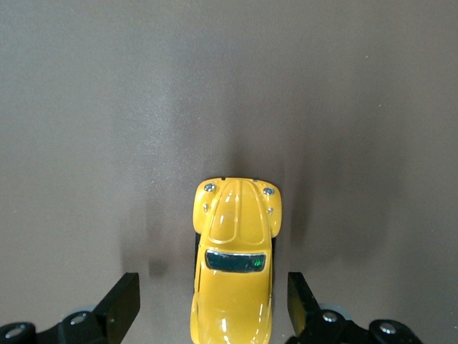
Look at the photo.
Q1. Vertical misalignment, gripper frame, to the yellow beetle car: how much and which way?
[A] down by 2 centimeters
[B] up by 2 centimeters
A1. [B] up by 2 centimeters

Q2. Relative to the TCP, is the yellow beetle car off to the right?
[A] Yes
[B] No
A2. [A] Yes

